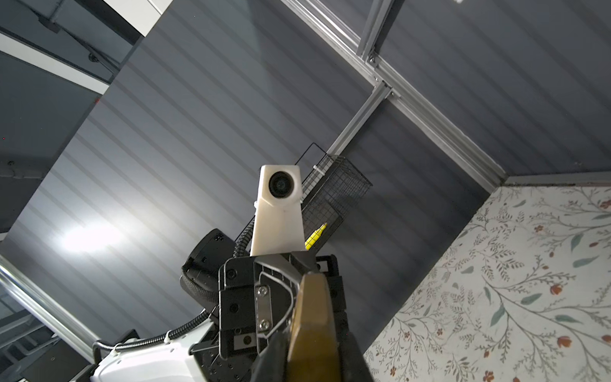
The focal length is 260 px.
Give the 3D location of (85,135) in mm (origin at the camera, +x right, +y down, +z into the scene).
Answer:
(-578, -136, 706)

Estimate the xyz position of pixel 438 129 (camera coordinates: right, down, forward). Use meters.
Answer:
(0.348, -0.149, 0.665)

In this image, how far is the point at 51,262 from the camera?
717mm

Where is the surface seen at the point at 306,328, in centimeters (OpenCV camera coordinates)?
(0.0, 3.8, 7.4)

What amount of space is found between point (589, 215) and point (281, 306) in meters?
0.495

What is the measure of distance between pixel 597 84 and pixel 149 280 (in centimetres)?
96.8

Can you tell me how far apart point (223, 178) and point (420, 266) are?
0.578 m

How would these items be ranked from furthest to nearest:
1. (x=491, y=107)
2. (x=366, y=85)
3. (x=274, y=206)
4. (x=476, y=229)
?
(x=366, y=85)
(x=476, y=229)
(x=491, y=107)
(x=274, y=206)

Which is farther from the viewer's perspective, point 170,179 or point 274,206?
point 170,179

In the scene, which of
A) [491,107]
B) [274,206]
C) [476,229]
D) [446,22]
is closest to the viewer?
[274,206]

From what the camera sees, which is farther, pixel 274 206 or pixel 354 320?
pixel 354 320

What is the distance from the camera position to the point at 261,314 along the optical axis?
0.181 m

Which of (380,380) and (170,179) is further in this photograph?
(170,179)

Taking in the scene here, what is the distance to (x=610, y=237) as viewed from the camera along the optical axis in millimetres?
332

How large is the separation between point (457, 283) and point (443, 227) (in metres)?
0.199

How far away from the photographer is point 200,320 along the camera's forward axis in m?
0.332

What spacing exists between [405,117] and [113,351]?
0.746m

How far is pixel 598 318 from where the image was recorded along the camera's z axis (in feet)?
0.941

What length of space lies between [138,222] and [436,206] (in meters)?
0.806

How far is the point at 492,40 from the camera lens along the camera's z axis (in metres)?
0.401

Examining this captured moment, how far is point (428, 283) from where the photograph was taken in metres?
0.601

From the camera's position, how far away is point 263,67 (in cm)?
69.7

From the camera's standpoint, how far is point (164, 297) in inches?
28.00
